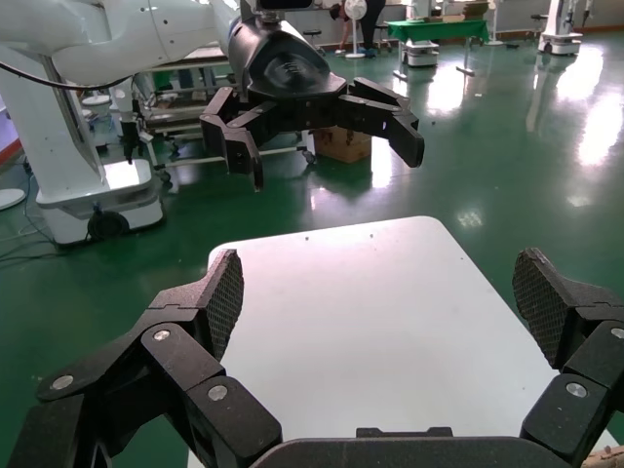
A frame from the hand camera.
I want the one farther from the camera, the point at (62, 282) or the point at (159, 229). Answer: point at (159, 229)
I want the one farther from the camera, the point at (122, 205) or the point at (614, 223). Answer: point at (122, 205)
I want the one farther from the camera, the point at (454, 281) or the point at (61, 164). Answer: point at (61, 164)
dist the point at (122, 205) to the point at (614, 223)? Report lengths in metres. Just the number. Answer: 2.85
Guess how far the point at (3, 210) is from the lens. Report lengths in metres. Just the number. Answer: 3.13
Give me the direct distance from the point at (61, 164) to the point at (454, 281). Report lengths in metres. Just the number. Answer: 2.14
